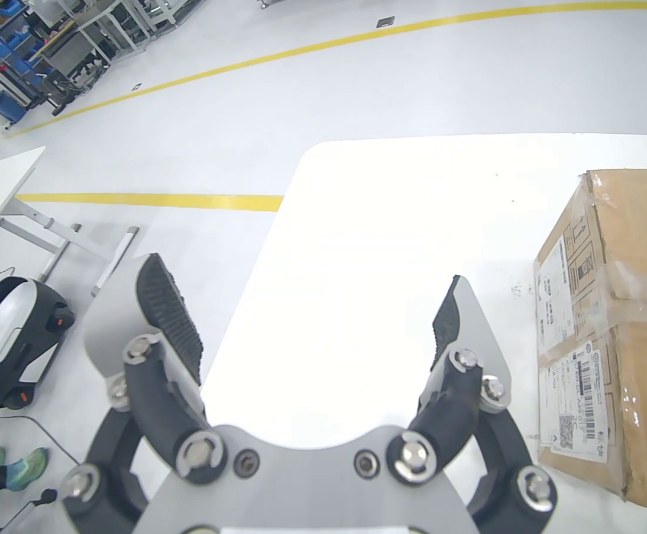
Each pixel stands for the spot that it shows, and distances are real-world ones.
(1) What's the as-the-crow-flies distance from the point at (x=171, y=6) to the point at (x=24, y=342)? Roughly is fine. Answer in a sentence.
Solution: The point at (x=24, y=342) lies at a distance from the point at (x=171, y=6) of about 4.6m.
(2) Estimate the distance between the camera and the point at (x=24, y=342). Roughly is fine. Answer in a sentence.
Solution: The camera sees the point at (x=24, y=342) at a depth of 1.3m.
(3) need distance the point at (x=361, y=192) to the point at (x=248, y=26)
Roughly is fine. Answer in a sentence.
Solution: The point at (x=361, y=192) and the point at (x=248, y=26) sit about 3.2m from each other.
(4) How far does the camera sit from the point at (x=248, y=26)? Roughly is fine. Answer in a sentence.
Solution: As far as I can tell, the point at (x=248, y=26) is 2.7m from the camera.
